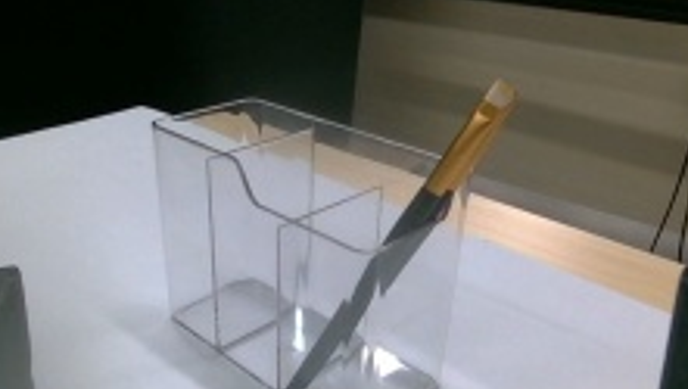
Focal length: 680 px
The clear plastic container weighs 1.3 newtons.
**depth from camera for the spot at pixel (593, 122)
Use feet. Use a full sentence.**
Along the camera's viewing axis, the spot at pixel (593, 122) is 4.9 ft out.

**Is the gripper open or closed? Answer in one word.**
Open

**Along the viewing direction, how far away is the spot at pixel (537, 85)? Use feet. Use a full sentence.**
The scene depth at the spot at pixel (537, 85) is 5.1 ft.

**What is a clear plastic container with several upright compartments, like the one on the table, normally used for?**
It is normally used for keeping small items such as pens or brushes upright and sorted.

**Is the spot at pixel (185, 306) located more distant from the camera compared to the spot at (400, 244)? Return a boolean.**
True

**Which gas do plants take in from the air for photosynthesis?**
Carbon dioxide

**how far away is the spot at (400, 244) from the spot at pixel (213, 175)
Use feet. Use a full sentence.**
The spot at pixel (213, 175) and the spot at (400, 244) sit about 0.3 ft from each other.

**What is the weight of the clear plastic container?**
1.3 newtons

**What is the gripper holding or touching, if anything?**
The gripper does not appear to be holding or touching anything.

